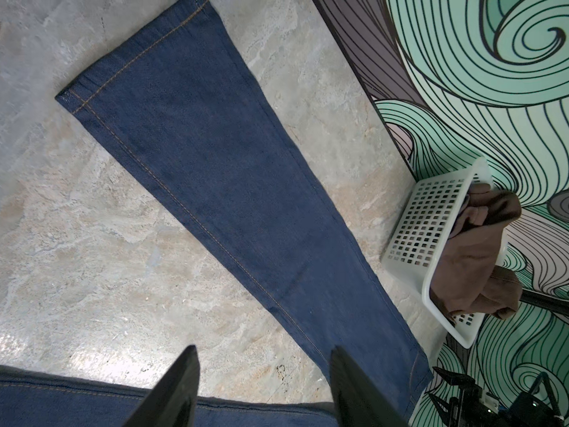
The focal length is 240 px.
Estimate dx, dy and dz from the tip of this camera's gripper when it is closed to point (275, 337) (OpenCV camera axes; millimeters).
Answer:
(-7, 120, 258)

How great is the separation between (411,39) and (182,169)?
329 mm

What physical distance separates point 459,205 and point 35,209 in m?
0.53

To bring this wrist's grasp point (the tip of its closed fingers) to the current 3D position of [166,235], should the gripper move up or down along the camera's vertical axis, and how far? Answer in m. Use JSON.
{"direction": "up", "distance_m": 0.030}

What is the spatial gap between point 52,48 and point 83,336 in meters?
0.23

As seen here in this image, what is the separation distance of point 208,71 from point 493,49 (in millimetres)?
329

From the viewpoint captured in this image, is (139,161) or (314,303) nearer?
(139,161)

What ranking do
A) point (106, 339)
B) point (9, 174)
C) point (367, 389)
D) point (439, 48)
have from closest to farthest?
1. point (367, 389)
2. point (9, 174)
3. point (106, 339)
4. point (439, 48)

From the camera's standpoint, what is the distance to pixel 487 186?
46.4 centimetres

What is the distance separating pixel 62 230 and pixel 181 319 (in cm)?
14.3

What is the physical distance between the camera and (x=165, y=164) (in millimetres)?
229

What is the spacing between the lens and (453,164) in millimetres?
484

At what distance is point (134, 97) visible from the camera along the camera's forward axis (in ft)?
0.68

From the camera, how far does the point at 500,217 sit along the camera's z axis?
468 mm

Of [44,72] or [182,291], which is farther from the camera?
[182,291]

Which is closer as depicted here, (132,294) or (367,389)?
(367,389)

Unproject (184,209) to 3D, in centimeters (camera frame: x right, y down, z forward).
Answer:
(-10.7, -0.4, 24.6)

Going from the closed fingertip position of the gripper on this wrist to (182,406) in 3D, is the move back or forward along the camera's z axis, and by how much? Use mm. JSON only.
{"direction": "back", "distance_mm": 24}

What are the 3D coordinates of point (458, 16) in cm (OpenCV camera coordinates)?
(19.4, -20.7, 28.9)

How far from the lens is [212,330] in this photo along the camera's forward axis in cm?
28.8

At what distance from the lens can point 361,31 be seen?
34.3cm

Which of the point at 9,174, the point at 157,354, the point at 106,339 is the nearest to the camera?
the point at 9,174

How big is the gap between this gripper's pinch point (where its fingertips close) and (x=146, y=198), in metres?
0.19

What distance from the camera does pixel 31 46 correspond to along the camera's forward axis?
16.3cm

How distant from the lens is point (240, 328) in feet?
1.03

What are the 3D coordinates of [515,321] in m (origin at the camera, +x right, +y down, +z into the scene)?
(0.683, 0.300, 0.765)

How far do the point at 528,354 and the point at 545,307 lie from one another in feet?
0.43
